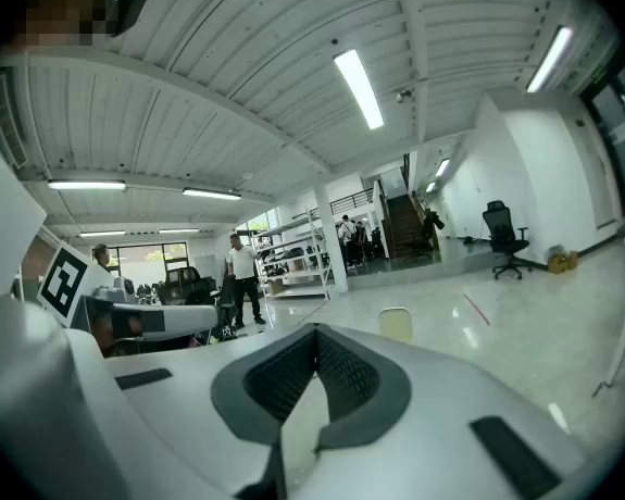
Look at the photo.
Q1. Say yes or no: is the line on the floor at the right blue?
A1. No, it's red.

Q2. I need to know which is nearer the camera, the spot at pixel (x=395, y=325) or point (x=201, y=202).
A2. The spot at pixel (x=395, y=325).

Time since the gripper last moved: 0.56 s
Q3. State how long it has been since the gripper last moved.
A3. 0.56 s

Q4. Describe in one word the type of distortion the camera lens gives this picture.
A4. Fisheye

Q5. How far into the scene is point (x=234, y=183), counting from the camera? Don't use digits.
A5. Three hundred sixteen centimetres.

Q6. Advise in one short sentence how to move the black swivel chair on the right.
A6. Hold it by the backrest and roll it slowly on its wheels.

